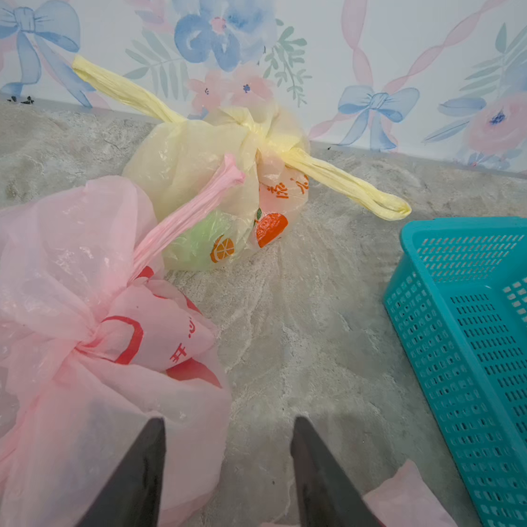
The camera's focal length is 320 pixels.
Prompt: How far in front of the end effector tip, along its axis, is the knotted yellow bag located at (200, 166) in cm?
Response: 24.3

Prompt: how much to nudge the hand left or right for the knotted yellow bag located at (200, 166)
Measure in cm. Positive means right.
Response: -2.8

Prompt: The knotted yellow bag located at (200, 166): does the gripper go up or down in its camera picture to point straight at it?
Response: up

